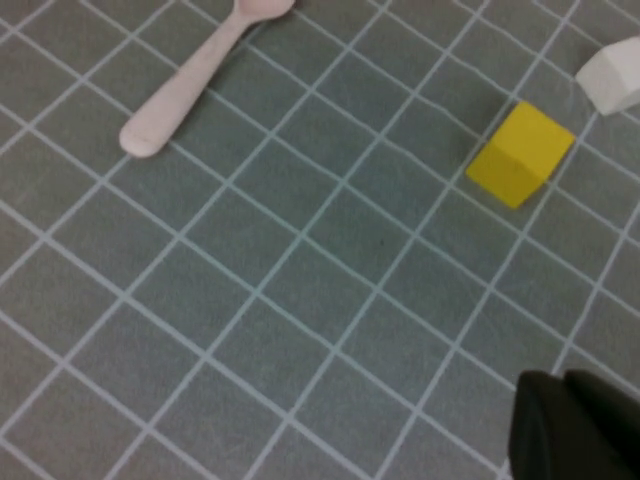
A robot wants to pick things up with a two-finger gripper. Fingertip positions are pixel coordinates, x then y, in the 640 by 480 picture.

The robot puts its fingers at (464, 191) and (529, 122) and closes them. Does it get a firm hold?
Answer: Yes

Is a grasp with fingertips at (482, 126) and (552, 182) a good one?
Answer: Yes

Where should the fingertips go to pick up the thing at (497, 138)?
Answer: [[468, 133], [551, 194]]

